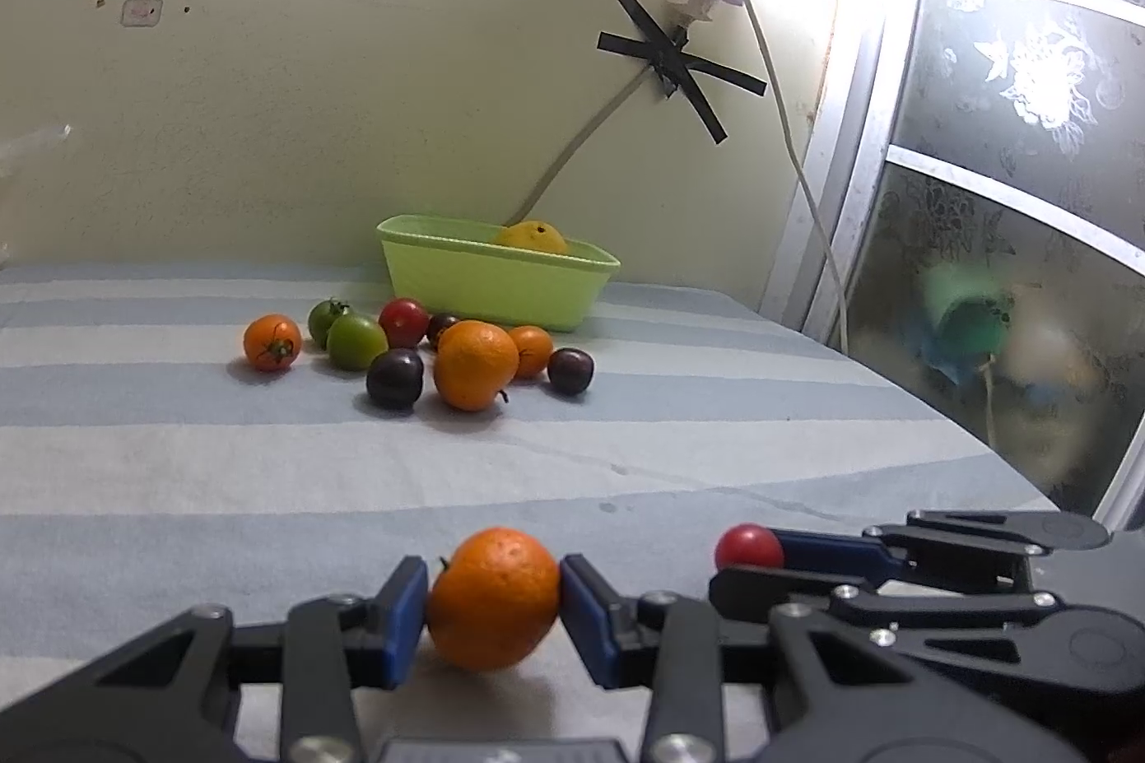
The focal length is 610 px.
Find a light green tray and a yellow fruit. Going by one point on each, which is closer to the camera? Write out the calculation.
Light green tray: pixel (448, 265), depth ≈ 39.5 cm
Yellow fruit: pixel (530, 228), depth ≈ 49.1 cm
Comparison: 39.5 < 49.1
Answer: light green tray
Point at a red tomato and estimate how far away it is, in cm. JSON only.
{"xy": [750, 544], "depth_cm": 19.0}
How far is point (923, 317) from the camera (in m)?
0.605
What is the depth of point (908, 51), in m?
0.532
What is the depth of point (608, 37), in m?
0.507
